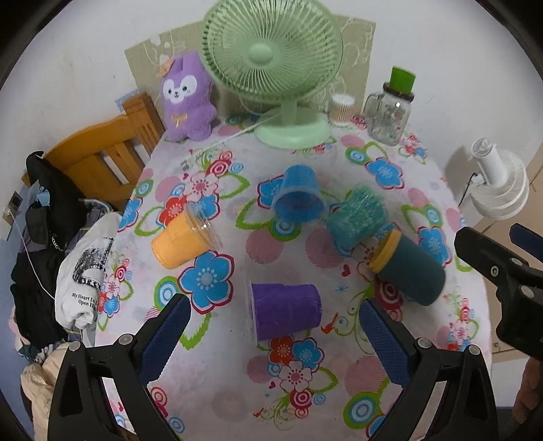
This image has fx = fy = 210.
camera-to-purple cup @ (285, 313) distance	197 mm.
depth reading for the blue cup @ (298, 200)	329 mm.
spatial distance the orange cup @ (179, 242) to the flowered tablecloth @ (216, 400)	215 mm.
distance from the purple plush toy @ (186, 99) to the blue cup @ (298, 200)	333 mm.
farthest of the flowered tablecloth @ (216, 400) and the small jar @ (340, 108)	The small jar.
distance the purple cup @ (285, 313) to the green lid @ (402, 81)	463 mm.
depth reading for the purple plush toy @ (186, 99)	351 mm.
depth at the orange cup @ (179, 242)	250 mm.
